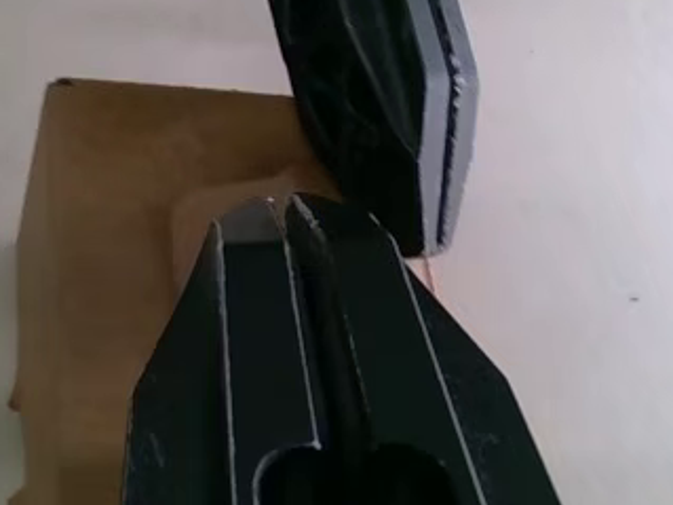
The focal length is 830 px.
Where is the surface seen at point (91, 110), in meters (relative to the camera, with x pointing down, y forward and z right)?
(-0.022, 0.124, -0.038)

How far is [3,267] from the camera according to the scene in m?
0.171

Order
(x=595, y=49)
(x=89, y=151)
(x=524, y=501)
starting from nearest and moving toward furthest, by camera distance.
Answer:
(x=524, y=501) < (x=89, y=151) < (x=595, y=49)

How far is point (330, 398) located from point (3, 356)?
118mm

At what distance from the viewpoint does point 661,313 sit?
0.798ft

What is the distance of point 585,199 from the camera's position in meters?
0.253

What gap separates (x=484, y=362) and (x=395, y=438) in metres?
0.012

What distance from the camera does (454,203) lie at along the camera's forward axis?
13.2cm

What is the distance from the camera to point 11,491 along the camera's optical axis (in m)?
0.155

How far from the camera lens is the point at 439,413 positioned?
0.066 meters

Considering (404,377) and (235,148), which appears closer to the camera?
(404,377)

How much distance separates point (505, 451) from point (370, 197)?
69 millimetres

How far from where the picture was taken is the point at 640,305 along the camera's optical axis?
24.2 centimetres

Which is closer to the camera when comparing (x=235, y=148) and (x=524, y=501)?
(x=524, y=501)

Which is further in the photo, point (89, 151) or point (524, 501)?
point (89, 151)

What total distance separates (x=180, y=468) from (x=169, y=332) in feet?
0.043

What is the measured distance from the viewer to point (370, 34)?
0.124m

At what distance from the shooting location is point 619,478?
21.3 centimetres

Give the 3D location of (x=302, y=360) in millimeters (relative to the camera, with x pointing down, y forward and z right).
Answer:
(9, 69, -3)

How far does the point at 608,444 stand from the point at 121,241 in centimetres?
14.5

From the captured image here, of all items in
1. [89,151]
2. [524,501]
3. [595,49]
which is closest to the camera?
[524,501]

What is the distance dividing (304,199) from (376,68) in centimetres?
3.4

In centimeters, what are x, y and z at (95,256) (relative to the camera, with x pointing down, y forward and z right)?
(0.1, 11.8, -3.5)
